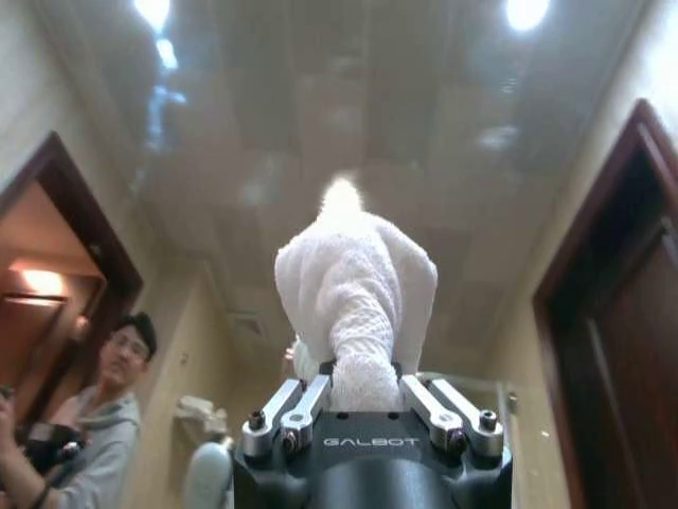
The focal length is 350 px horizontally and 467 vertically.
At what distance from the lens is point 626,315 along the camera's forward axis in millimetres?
1166

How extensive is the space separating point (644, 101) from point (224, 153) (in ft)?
5.273

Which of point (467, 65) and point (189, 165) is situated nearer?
point (467, 65)

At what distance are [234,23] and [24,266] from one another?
72.02 inches

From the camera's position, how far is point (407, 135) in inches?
57.05

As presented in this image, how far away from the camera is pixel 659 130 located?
97.9 centimetres

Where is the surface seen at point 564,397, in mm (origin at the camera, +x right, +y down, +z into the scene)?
(915, 425, 1390)

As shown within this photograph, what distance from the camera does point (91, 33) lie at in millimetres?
1396

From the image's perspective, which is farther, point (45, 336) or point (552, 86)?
point (45, 336)

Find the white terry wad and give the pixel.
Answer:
(355, 292)

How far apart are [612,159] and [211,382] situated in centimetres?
238.3

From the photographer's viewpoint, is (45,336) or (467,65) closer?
(467,65)

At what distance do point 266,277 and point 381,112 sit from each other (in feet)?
3.852

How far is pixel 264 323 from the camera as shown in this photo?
8.474ft

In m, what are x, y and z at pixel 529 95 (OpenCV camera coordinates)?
(0.705, -0.453, 1.274)

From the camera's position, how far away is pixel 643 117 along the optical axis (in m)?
1.027

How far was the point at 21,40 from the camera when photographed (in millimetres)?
1345

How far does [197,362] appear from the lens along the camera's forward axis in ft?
7.284
